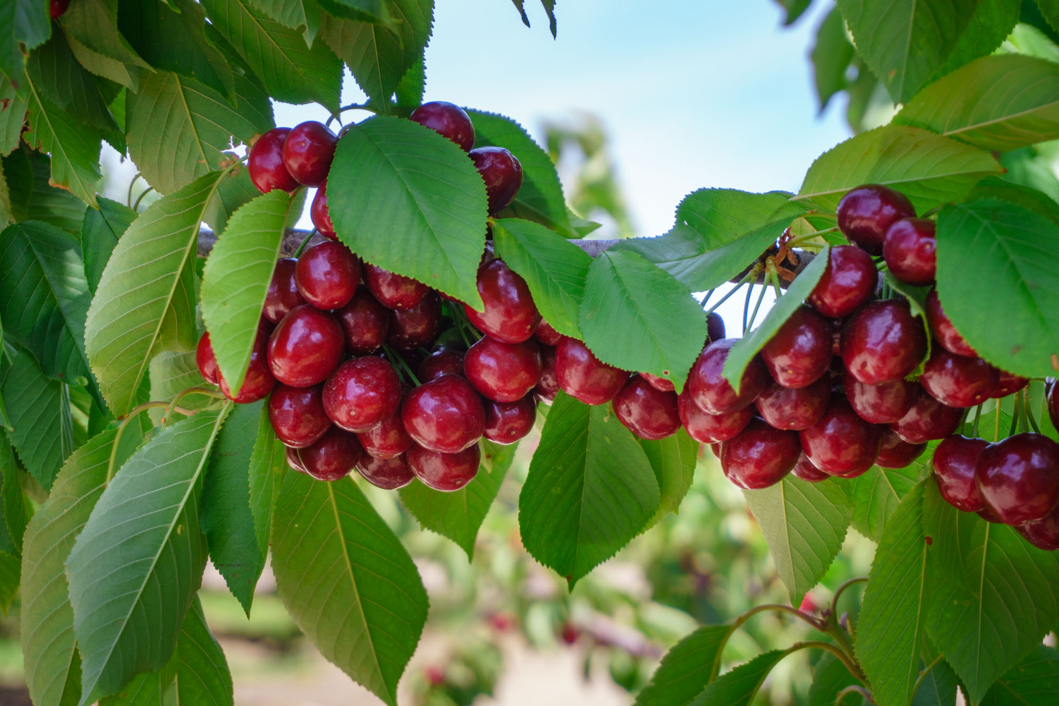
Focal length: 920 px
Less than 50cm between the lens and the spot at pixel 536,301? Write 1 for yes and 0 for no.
1
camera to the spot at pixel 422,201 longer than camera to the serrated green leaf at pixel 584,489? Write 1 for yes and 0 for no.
0
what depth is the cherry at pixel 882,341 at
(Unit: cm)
The camera is 23.9cm from the cherry at pixel 882,341.
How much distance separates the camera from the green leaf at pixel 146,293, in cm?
It's 30.5cm away.
